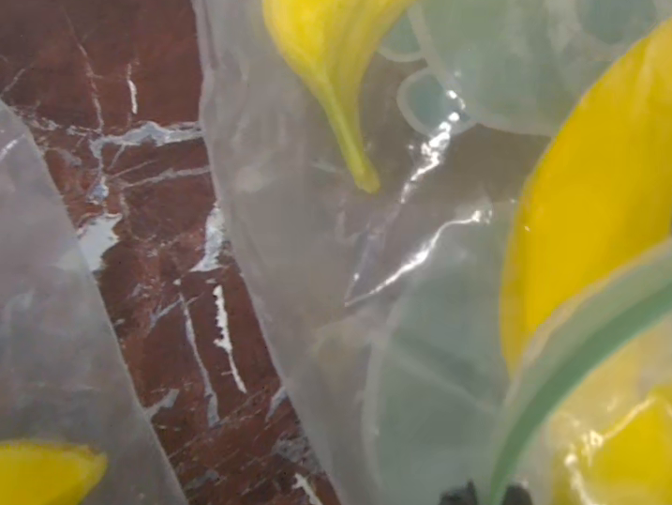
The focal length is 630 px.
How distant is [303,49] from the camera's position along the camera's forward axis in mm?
184

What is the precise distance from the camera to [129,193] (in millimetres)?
229

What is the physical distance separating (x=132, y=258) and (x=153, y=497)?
0.069 meters

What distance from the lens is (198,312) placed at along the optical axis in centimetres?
21.0

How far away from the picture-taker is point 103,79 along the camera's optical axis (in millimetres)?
247

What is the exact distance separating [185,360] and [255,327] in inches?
0.84

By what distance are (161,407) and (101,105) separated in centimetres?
10.3

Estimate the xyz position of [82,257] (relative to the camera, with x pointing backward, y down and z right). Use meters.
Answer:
(-0.215, 0.000, -0.072)

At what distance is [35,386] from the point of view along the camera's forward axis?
0.205m

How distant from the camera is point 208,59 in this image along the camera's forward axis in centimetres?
24.0

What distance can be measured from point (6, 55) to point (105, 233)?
85mm

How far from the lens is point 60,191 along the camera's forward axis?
23.5 cm

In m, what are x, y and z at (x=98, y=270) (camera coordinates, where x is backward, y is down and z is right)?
(-0.223, 0.003, -0.070)

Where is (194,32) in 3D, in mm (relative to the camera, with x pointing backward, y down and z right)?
(-246, -78, -50)

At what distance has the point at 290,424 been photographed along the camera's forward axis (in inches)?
7.58

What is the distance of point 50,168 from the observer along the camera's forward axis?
0.239m
